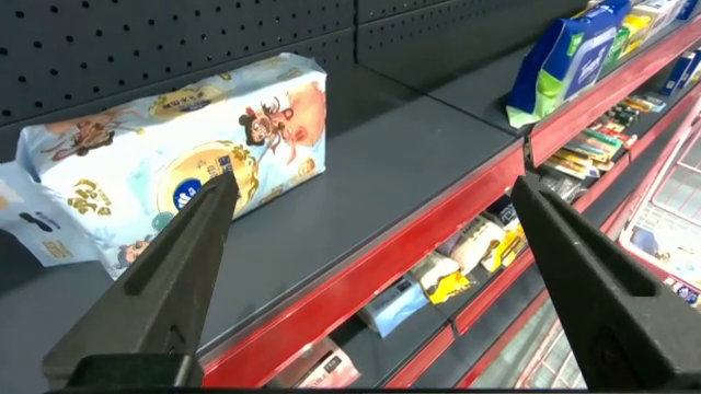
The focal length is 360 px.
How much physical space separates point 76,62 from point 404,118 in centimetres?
36.1

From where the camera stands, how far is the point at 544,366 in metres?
1.091

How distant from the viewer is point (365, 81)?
0.532 meters

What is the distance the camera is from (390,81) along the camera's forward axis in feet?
1.746

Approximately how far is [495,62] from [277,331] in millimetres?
532

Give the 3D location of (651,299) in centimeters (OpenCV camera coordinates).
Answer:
(6.6, 2.1, 7.9)

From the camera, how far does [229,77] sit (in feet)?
0.959

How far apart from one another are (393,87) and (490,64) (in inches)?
7.00

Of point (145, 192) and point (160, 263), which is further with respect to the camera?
point (145, 192)

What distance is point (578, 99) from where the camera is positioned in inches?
18.88

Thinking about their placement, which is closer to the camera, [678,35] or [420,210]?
[420,210]

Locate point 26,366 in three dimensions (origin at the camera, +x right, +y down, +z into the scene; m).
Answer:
(-0.212, 0.105, 0.236)

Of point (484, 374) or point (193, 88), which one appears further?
point (484, 374)

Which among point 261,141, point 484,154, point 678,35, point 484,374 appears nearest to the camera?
point 261,141

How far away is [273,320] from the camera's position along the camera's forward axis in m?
0.260

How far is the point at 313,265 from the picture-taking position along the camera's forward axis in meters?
0.283

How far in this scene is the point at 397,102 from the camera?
0.485m

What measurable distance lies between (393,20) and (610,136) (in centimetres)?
86.4

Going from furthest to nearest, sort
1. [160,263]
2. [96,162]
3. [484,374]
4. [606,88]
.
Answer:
1. [484,374]
2. [606,88]
3. [96,162]
4. [160,263]

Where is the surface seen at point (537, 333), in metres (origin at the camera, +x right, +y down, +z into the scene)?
(0.594, 0.413, 1.153)

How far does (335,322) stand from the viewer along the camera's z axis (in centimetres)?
29.7

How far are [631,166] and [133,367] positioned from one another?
1.645m

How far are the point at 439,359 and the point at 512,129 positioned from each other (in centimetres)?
79.0
